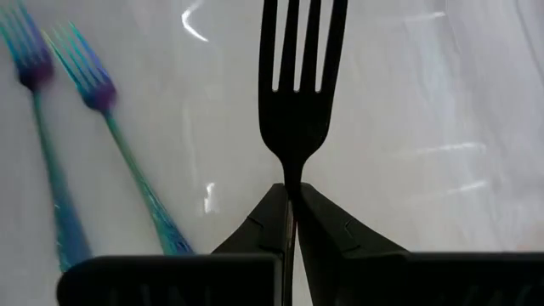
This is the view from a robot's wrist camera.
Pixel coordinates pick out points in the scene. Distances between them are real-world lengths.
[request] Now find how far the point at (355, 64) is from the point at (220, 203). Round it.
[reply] 17 cm
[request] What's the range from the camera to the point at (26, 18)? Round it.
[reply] 23 cm
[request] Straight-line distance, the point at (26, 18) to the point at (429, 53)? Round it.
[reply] 35 cm
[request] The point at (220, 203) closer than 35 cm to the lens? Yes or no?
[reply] Yes
